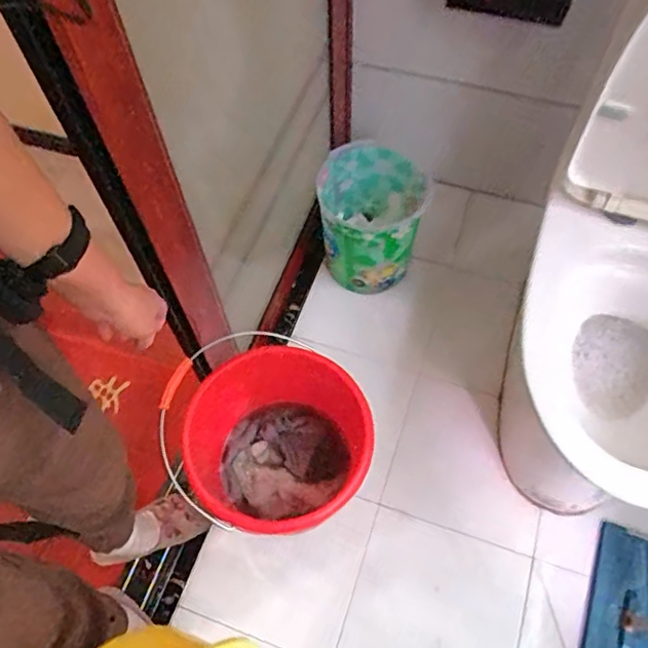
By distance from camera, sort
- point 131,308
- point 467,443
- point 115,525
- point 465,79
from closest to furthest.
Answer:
1. point 131,308
2. point 115,525
3. point 467,443
4. point 465,79

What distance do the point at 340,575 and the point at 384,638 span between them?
0.433ft

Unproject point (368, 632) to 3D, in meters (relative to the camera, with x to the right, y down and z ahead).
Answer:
(0.080, 0.566, 1.046)

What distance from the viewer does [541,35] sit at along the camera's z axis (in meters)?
1.163

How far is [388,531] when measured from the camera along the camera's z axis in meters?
1.127

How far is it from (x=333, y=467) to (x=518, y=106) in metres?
0.923

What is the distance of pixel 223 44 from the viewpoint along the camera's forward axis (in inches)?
41.34

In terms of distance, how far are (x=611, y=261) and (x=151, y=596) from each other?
40.65 inches

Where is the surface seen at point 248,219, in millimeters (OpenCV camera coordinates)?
(-173, -236, 1302)

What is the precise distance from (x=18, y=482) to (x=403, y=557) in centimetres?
75.4

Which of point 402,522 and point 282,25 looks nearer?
point 282,25

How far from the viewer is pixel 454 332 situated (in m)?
1.332

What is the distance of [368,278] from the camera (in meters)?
1.306

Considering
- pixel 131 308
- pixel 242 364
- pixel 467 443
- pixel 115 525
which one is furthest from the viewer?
pixel 467 443

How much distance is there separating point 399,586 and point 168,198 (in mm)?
831

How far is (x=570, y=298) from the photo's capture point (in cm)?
110.1

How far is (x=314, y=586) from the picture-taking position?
1.083m

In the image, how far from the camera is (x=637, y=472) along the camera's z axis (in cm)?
78.2

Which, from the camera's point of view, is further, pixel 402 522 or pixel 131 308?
pixel 402 522

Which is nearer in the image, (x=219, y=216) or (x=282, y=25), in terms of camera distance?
(x=282, y=25)

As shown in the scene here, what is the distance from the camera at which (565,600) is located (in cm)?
106.7

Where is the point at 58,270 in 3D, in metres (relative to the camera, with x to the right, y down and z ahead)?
(-0.228, -0.046, 0.490)

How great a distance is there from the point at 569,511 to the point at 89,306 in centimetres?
99.5
